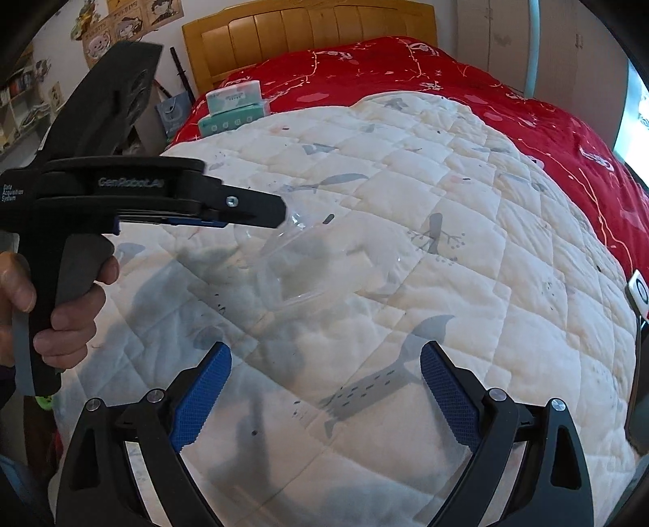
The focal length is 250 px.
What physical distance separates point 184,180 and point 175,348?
0.127m

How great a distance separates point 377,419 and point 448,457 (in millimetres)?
43

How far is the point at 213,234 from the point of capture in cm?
22.6

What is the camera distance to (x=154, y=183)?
0.075 metres

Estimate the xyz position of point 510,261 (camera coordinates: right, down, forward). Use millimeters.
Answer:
(159, -12, 169)

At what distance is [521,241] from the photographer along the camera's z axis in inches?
7.24

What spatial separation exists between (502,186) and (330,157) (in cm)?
22.4

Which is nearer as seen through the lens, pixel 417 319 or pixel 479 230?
pixel 417 319

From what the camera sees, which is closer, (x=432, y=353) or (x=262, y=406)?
(x=432, y=353)

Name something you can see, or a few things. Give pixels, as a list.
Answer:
- wooden headboard [308, 32]

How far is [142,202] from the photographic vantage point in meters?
0.074

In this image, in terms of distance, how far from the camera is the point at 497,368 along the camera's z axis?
108 mm

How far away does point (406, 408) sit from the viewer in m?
0.105

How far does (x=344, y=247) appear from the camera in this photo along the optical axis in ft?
0.640

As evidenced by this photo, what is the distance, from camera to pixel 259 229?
225 mm

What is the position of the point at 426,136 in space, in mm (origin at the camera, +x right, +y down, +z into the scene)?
(170, -230, 340)

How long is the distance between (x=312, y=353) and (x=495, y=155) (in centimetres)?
40.2

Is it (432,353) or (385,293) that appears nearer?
(432,353)
